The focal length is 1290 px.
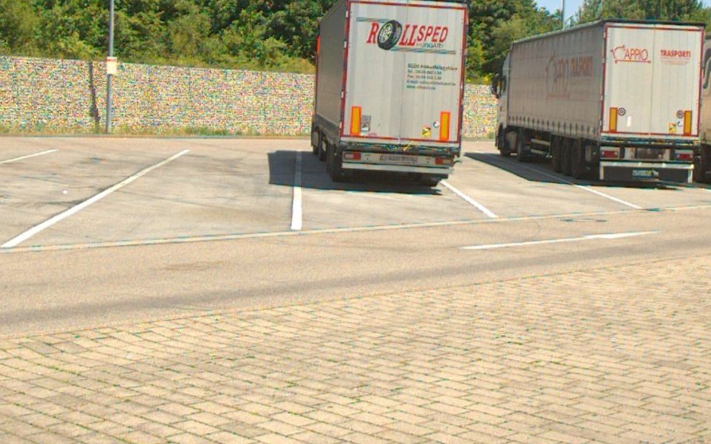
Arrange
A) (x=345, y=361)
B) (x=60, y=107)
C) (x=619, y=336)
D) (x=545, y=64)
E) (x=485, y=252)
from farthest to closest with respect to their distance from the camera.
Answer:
(x=60, y=107) > (x=545, y=64) > (x=485, y=252) > (x=619, y=336) > (x=345, y=361)

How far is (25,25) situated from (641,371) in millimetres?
43325

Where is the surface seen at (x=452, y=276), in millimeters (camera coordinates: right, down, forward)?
(964, 515, 12888)

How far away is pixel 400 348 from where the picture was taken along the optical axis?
8.15 m

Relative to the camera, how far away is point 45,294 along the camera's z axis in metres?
11.0

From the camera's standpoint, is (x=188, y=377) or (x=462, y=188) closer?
(x=188, y=377)

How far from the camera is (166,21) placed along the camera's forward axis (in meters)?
55.1

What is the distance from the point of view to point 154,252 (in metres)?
15.1

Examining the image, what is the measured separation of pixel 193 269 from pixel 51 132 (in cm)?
3358

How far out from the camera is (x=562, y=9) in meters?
68.9

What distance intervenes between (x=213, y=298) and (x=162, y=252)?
4205mm

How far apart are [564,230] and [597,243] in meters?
2.37

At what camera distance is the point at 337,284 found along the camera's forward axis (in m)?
12.0

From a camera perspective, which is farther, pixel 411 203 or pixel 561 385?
pixel 411 203

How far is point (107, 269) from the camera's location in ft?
43.7

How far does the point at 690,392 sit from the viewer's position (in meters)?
7.30

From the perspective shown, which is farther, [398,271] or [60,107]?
[60,107]

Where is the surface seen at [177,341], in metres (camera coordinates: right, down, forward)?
(-1.12, 0.71, 8.08)

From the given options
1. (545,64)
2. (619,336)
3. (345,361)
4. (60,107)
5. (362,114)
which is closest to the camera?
(345,361)

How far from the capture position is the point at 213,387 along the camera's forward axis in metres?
6.90

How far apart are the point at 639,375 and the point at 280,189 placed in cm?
1903

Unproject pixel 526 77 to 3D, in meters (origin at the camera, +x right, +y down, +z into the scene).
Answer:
(5.65, -4.53, 42.27)

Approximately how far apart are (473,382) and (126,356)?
202cm
